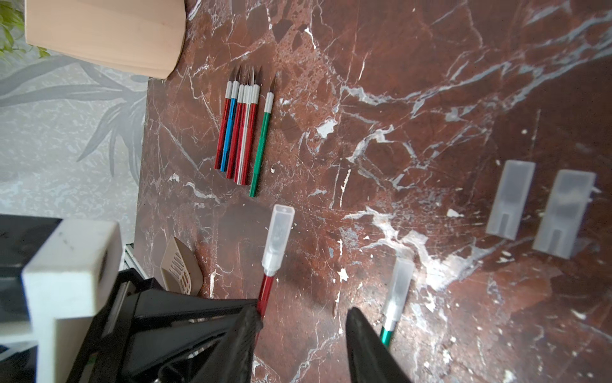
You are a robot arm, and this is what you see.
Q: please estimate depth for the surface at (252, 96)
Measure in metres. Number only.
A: 0.261
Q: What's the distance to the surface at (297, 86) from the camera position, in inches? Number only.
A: 8.9
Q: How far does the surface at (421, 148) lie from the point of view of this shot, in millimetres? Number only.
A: 153
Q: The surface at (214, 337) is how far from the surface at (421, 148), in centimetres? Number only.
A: 18.5
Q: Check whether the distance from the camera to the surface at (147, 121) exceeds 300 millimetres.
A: Yes
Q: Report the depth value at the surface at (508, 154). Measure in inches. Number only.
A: 4.9
